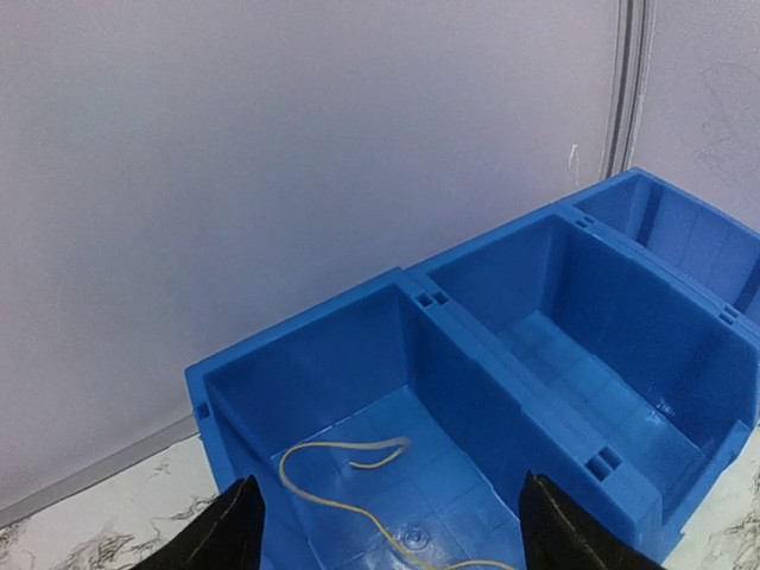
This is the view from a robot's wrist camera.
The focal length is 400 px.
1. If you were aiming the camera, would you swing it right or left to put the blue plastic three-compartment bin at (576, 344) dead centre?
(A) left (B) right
(B) right
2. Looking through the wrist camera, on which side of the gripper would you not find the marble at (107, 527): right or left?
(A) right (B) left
(A) right
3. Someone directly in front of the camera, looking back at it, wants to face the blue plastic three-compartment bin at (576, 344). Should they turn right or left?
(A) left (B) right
(A) left
